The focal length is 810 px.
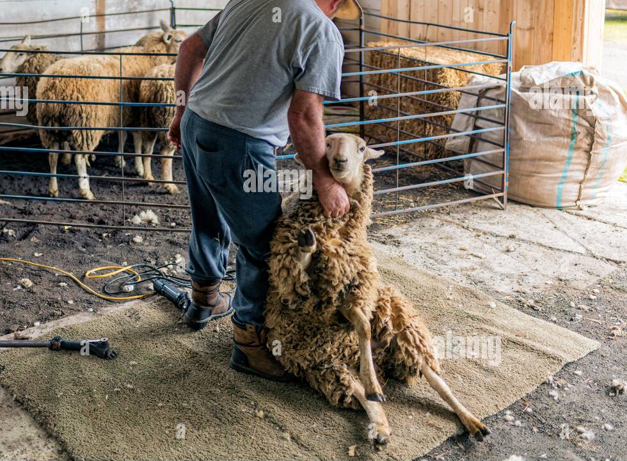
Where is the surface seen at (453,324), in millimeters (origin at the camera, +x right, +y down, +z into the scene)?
(742, 498, 4339)

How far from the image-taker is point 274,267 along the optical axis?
139 inches

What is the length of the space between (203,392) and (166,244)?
6.87ft

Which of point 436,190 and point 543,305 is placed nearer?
point 543,305

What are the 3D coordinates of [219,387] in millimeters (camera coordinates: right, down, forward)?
(-432, 717, 3684)

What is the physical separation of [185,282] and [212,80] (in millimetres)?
1734

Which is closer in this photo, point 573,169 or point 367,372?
point 367,372

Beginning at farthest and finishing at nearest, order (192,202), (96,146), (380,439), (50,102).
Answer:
1. (96,146)
2. (50,102)
3. (192,202)
4. (380,439)

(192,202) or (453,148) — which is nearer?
(192,202)

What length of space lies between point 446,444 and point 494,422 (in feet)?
0.92

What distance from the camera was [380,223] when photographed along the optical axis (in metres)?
5.98

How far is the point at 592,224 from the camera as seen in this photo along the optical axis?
5964 mm

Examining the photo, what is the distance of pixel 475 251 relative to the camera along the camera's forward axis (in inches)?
215

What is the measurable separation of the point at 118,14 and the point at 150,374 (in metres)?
5.41

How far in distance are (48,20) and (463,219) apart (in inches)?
175

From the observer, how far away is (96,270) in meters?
5.05

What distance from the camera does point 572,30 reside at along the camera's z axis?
6.80 metres

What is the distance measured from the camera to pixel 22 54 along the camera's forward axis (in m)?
7.27

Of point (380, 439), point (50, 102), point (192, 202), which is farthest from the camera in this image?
point (50, 102)

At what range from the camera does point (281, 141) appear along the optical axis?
11.9 ft

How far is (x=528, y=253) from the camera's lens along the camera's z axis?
5429mm

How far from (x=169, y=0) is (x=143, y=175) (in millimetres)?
2730

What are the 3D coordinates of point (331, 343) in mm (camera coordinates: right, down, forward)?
(77, 496, 3564)
